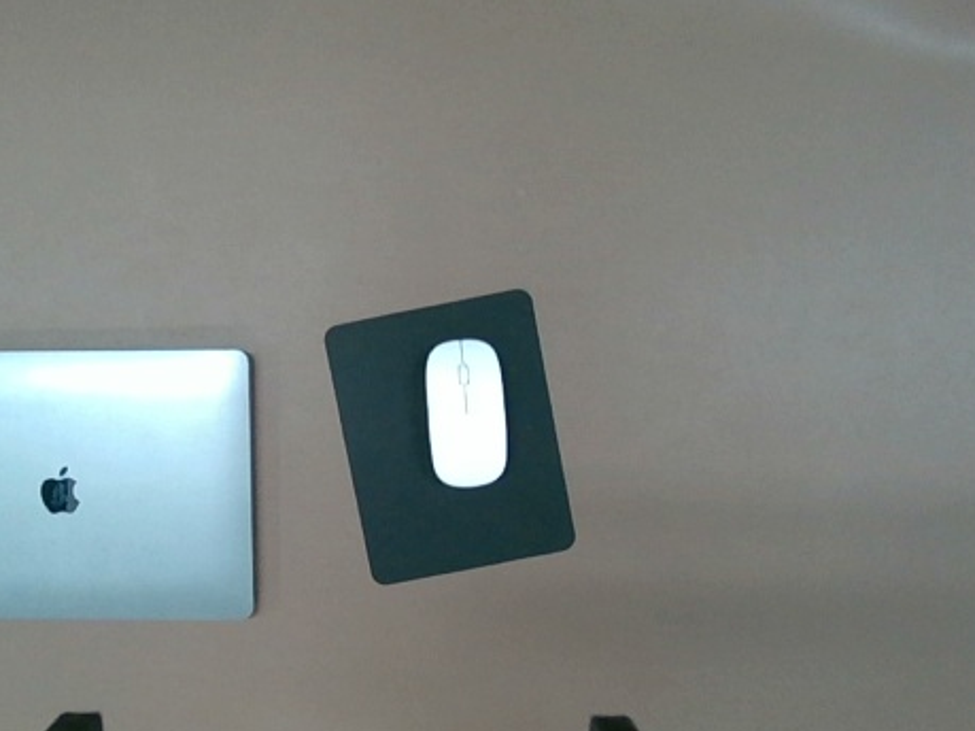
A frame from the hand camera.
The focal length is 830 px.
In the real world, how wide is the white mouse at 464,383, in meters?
around 0.059m
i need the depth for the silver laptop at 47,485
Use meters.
around 0.644m
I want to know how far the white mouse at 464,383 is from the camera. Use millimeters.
around 633mm
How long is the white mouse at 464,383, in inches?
around 4.5in
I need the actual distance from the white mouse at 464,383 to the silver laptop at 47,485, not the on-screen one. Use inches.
around 13.2in
